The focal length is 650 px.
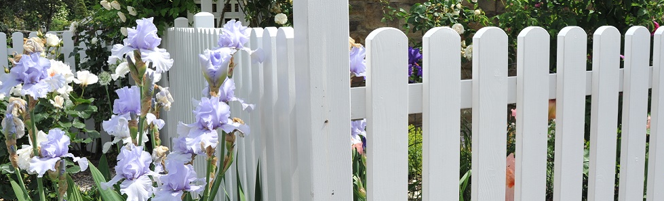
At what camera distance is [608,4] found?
3.22m

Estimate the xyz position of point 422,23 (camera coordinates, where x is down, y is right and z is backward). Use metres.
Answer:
(-0.51, 0.60, -4.32)

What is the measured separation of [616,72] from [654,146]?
364 millimetres

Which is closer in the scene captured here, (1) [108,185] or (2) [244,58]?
(1) [108,185]

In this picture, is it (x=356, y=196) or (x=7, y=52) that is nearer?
(x=356, y=196)

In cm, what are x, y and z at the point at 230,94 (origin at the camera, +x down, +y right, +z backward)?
(-1, -21, -137)

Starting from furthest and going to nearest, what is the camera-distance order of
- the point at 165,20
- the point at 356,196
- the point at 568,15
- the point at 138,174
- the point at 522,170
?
the point at 165,20, the point at 568,15, the point at 356,196, the point at 522,170, the point at 138,174

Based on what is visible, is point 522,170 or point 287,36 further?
point 522,170

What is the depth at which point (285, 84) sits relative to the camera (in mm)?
1385

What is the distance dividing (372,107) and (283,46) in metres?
0.23

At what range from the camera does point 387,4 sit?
5332 mm

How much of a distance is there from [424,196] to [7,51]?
4.57 m

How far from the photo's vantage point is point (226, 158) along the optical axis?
1.38 m

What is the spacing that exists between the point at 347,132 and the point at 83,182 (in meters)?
3.78

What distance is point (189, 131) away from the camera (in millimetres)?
1353

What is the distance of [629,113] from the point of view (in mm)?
1802

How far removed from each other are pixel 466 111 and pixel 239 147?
3771 millimetres

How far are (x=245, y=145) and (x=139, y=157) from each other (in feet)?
1.42

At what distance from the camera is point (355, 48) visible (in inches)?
56.0

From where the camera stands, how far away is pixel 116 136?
1581 mm

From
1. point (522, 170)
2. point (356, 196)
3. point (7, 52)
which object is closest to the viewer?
point (522, 170)

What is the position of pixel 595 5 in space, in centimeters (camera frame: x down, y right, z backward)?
(-49, 135, -331)

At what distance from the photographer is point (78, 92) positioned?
18.5ft
